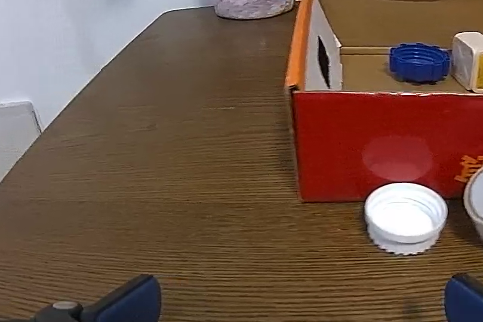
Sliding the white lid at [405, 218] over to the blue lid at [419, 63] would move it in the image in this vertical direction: up.
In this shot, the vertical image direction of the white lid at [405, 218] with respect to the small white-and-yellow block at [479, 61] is down.
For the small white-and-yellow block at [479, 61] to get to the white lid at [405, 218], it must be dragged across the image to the left.
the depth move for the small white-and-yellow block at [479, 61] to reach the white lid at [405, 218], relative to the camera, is closer
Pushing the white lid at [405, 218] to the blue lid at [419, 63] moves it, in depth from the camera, farther
